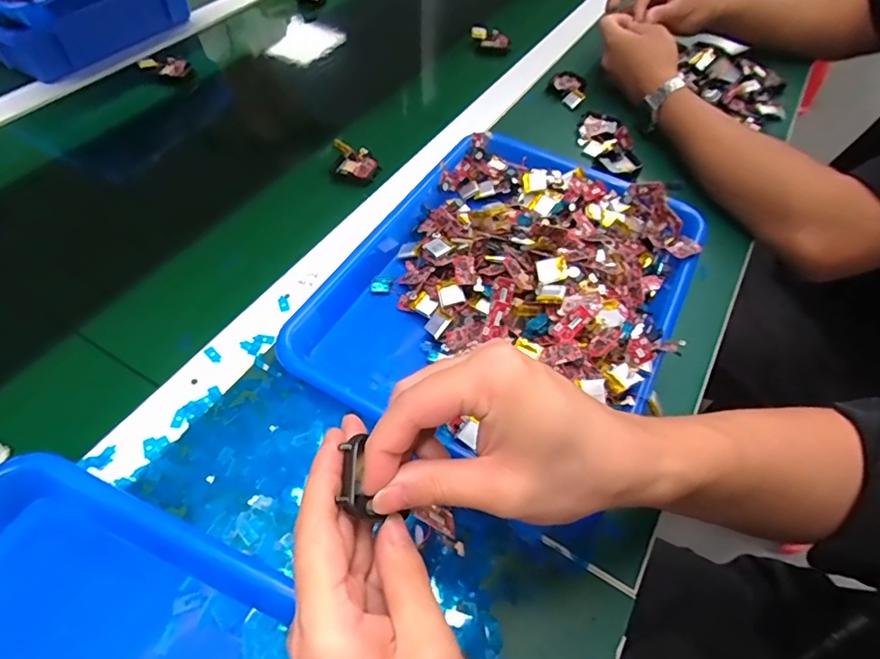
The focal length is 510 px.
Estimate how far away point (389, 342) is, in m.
0.389
